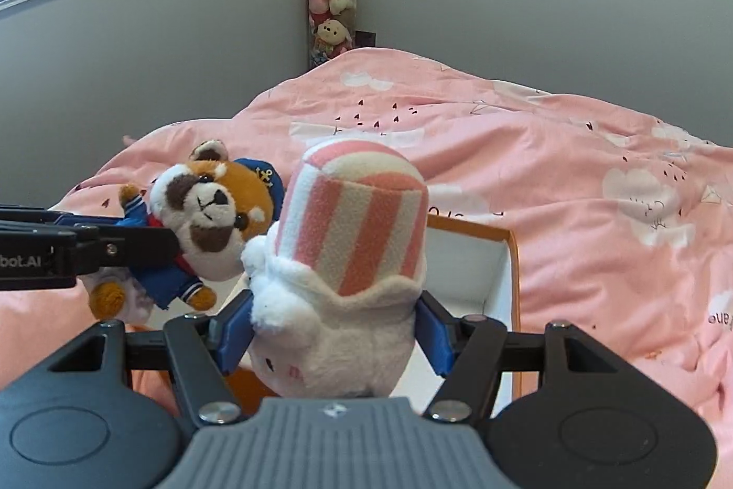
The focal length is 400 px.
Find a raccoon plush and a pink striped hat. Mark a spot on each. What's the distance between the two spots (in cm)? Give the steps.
Raccoon plush: at (216, 203), depth ≈ 19.3 cm
Pink striped hat: at (353, 222), depth ≈ 11.7 cm
Gap across the image ≈ 6.6 cm
Depth gap = 19.3 − 11.7 = 7.6 cm
Total distance = √(gap across the image² + depth gap²) = √(6.6² + 7.6²) = 10.1 cm
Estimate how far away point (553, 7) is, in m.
1.500
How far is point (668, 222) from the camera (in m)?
0.489
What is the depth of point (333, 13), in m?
1.977
